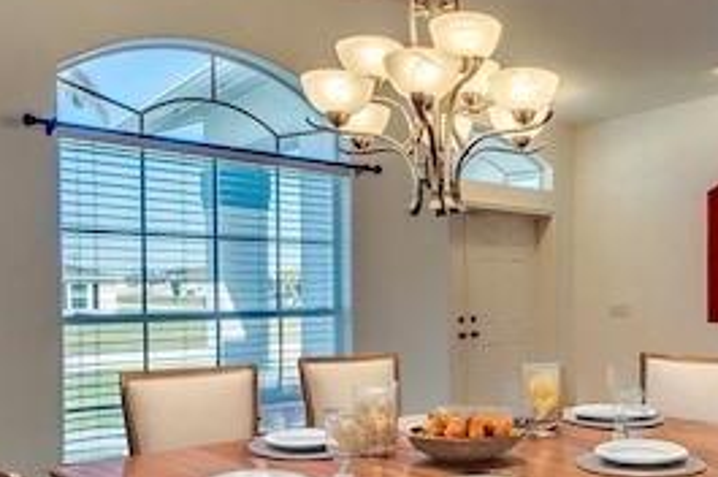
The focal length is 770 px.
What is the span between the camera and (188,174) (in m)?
3.78

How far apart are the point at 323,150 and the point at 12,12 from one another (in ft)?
4.75

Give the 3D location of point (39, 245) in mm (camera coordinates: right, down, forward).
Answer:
(-1187, 50, 3289)

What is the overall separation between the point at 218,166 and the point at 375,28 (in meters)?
1.16

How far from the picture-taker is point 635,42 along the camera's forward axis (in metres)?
4.53

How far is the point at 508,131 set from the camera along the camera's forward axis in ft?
8.06

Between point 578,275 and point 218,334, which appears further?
point 578,275

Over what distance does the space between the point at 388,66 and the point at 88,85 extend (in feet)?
5.51

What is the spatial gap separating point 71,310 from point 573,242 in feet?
14.2

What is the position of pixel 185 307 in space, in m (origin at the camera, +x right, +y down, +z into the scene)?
(-0.76, 0.34, 3.75)

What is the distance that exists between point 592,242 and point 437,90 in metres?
4.54

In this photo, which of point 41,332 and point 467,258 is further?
point 467,258

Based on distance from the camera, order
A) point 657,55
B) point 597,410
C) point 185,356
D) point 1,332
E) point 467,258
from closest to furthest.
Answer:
point 597,410, point 1,332, point 185,356, point 657,55, point 467,258

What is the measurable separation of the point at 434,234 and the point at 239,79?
1.30 meters

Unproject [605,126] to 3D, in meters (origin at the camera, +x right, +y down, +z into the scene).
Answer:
(2.13, -0.96, 6.43)

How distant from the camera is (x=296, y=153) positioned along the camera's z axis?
4.06 metres

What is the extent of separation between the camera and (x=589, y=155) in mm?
6553

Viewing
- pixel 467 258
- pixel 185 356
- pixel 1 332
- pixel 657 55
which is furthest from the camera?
pixel 467 258

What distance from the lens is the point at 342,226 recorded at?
4190 mm

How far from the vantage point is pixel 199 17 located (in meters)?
3.72

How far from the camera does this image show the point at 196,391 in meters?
2.71

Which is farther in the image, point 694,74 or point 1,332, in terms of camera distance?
point 694,74

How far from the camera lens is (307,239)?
13.6ft
